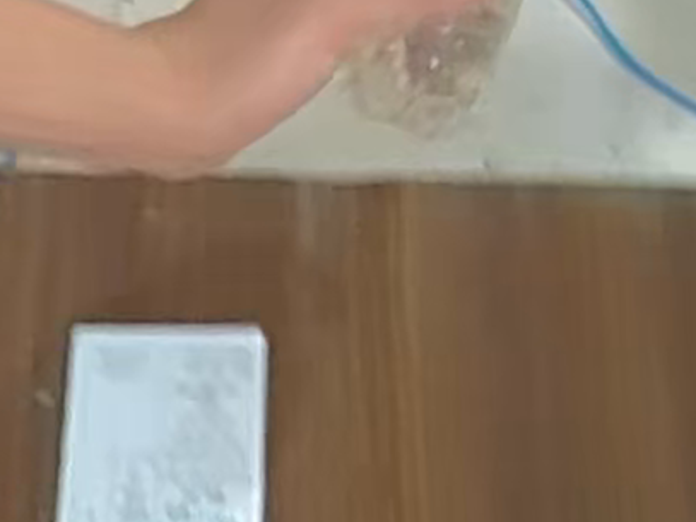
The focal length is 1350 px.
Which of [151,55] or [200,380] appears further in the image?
[200,380]

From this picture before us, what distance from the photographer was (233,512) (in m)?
0.530

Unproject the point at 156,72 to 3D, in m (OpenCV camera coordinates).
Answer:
(-0.061, -0.061, 0.443)

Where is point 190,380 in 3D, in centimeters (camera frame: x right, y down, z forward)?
(-6.2, 4.8, 55.0)

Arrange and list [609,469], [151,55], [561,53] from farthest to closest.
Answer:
[561,53]
[609,469]
[151,55]

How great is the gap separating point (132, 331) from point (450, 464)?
139 mm

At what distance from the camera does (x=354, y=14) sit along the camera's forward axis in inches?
17.98

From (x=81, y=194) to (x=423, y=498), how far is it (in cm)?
19.2

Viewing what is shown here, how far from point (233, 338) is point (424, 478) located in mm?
98

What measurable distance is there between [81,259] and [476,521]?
0.633ft

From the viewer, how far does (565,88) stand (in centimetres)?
151.4

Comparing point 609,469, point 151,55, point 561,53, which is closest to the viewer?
point 151,55

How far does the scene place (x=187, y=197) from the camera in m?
0.583

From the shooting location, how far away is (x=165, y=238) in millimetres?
575

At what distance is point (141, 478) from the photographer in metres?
0.532

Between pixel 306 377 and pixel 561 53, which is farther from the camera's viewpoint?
pixel 561 53

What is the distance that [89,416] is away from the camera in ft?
1.778

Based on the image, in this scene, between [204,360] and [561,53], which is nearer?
[204,360]

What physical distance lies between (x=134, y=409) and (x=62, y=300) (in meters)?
0.055

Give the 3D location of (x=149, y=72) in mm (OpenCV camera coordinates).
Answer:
(-63, -61, 443)

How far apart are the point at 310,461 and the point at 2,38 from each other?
0.207m

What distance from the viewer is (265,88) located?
45.5 centimetres

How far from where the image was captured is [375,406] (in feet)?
1.782
